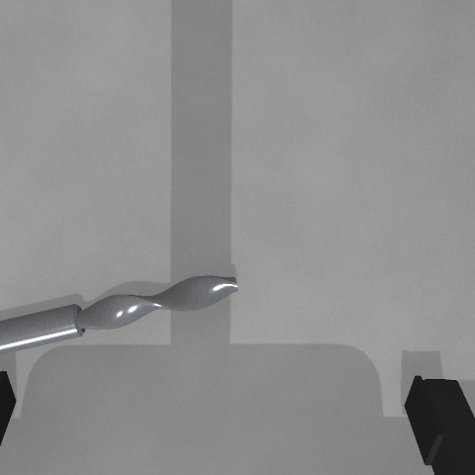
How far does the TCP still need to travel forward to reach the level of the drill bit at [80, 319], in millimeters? roughly 8 mm
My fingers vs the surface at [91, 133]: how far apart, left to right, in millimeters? 33 mm left
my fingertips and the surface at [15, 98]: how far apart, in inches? roughly 3.7 in
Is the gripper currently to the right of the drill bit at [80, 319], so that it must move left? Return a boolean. true
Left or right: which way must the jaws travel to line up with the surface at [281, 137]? right
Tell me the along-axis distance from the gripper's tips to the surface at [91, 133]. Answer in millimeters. roughly 44 mm
